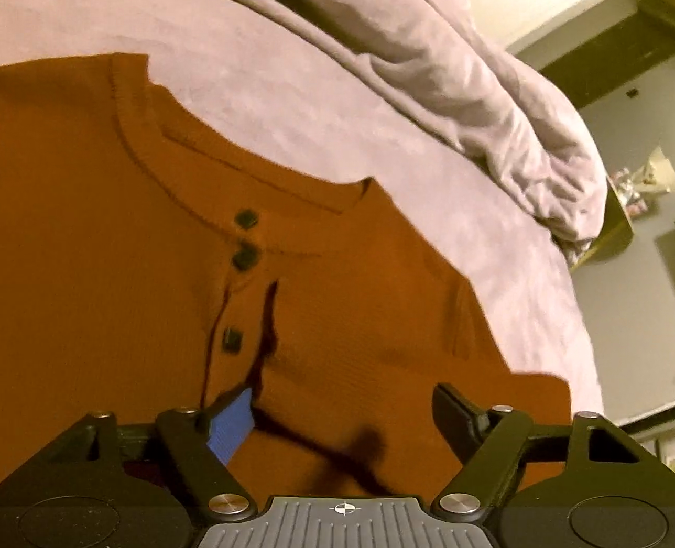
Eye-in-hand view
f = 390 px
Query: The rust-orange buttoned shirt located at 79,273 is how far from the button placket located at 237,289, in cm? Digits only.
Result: 7.0
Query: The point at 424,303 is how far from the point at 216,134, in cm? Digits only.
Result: 17.8
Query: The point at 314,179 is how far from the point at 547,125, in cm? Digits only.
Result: 55.8
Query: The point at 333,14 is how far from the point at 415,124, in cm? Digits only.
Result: 16.7
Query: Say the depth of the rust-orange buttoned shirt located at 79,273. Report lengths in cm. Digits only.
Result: 12.5
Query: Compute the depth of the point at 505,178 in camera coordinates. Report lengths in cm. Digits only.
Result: 55.2
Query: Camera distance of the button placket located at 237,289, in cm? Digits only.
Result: 16.9
